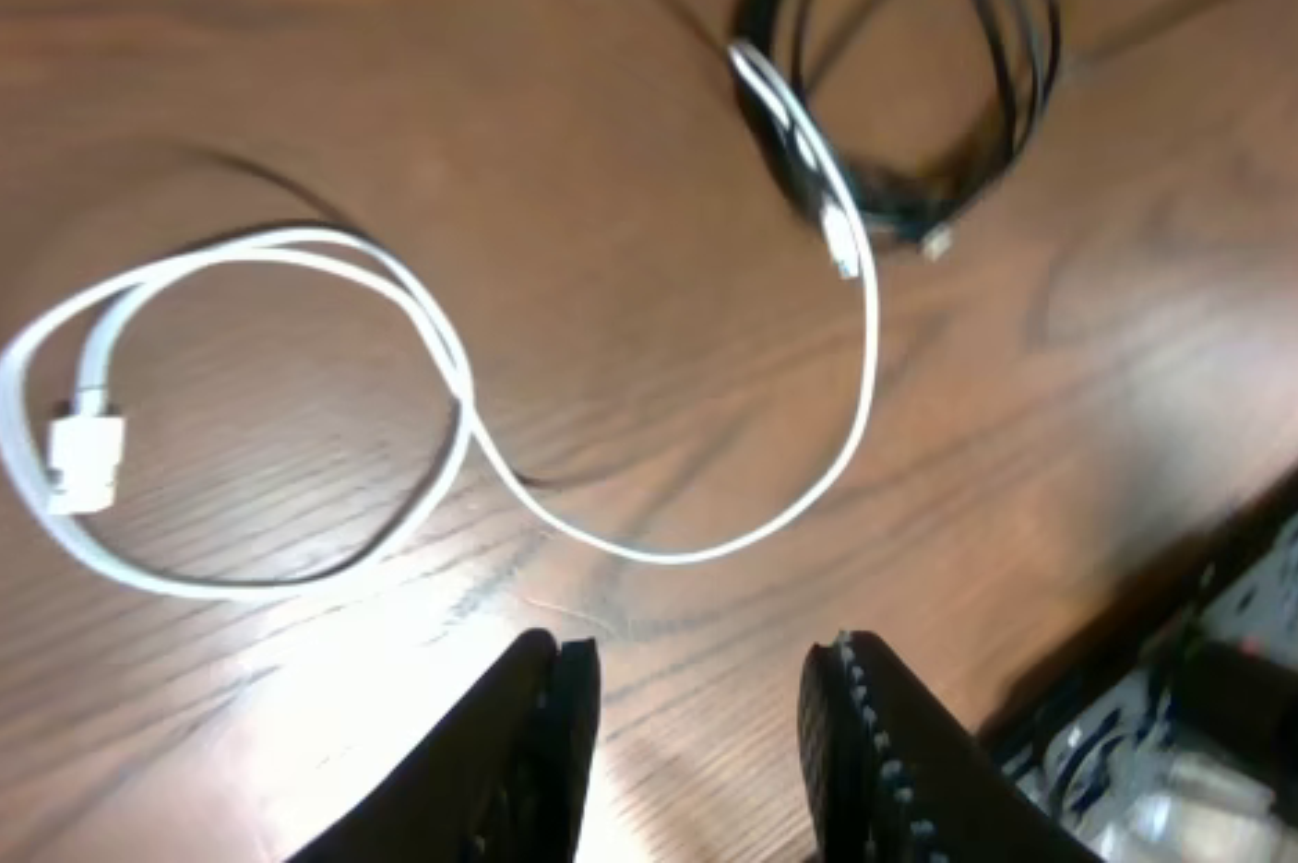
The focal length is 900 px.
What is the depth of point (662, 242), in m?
0.327
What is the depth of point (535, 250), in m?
0.305
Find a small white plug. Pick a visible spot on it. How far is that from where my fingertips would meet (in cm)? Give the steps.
Where the fingertips would meet: pixel (692, 684), depth: about 9.5 cm
Small white plug: pixel (89, 432), depth: about 25.1 cm
Forward = object depth - fingertip depth = 25.1 - 9.5 = 15.6 cm
Right of the fingertips: about -17.2 cm
Down from the fingertips: about -1.5 cm
Distance = sqrt(forward^2 + right^2 + down^2) = sqrt(15.6^2 + (-17.2)^2 + (-1.5)^2) = 23.3 cm
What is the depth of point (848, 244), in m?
0.362
